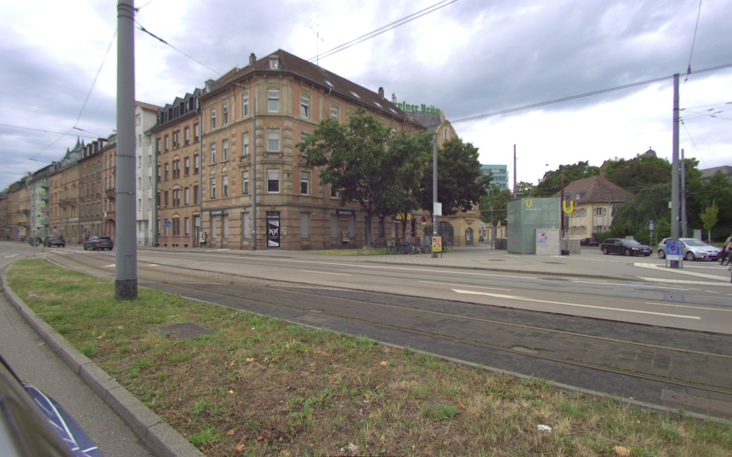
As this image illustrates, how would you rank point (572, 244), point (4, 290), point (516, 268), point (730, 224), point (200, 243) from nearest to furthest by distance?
point (4, 290), point (516, 268), point (572, 244), point (200, 243), point (730, 224)

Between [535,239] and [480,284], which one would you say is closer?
[480,284]

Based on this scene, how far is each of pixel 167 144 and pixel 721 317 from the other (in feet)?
165

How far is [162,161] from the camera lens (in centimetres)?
4673

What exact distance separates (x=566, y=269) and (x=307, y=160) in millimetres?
20076

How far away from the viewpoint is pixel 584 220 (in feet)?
227

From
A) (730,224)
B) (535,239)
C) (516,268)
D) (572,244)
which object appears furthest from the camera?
(730,224)

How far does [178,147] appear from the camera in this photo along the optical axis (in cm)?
4372

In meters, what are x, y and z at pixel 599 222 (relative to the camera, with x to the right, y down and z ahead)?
(42.73, -0.75, 67.79)

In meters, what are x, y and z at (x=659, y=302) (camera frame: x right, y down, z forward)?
(6.78, 1.65, 8.62)

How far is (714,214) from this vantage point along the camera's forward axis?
41248mm

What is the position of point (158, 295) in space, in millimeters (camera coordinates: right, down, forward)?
(-4616, 1526, 8718)

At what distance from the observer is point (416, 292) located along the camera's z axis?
32.7ft

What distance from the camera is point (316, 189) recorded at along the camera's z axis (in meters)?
36.3

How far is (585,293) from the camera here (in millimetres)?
10046

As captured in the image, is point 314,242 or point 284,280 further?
point 314,242

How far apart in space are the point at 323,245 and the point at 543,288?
27.6m

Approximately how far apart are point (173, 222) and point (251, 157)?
56.3 feet

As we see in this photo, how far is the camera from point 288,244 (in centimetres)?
3358

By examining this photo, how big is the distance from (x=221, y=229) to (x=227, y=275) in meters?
25.0

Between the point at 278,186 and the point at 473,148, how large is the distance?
19895 millimetres

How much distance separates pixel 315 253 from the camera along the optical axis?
30.1 meters
